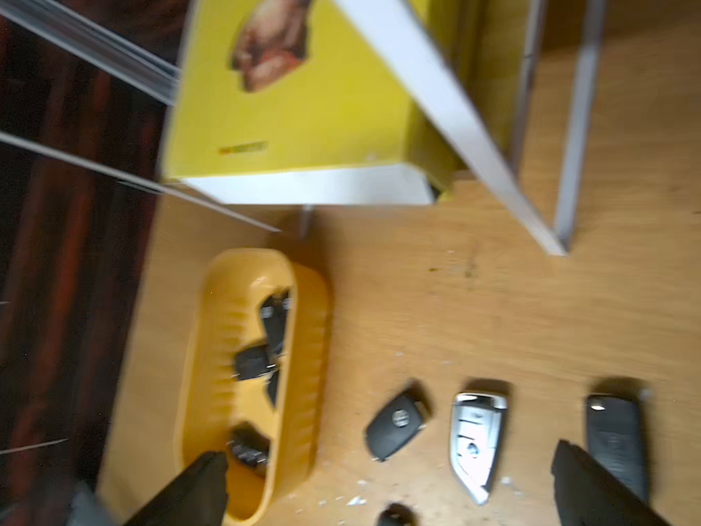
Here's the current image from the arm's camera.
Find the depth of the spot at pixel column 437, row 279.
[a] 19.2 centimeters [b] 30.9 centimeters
b
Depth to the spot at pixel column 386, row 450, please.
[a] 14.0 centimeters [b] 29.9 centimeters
b
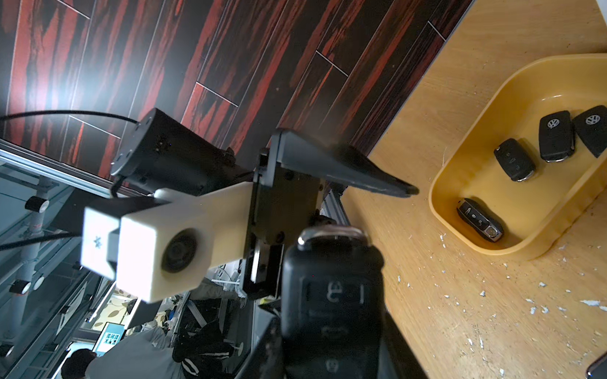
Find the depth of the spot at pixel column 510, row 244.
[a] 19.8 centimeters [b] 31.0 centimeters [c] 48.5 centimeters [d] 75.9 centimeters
b
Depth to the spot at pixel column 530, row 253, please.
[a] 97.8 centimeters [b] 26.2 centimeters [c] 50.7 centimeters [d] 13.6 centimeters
b
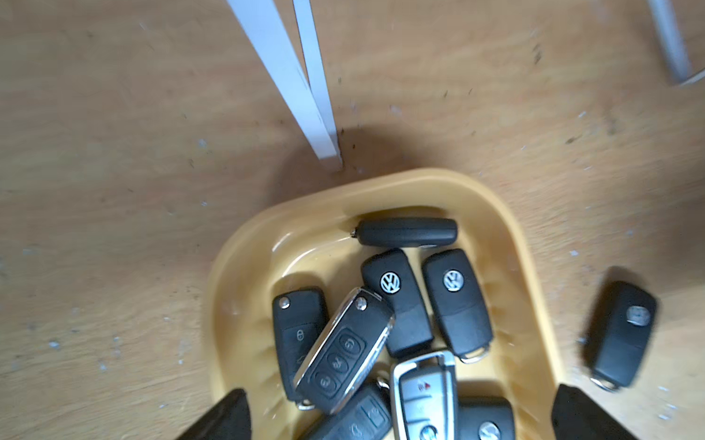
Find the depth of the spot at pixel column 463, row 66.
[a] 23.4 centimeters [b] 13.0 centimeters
a
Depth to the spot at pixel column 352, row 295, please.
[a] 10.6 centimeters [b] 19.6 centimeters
b
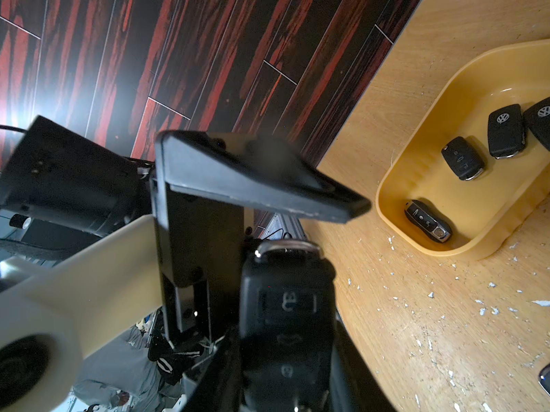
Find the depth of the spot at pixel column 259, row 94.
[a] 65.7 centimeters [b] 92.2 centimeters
a
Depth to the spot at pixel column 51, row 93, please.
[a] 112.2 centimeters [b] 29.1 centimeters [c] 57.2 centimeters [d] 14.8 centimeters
c
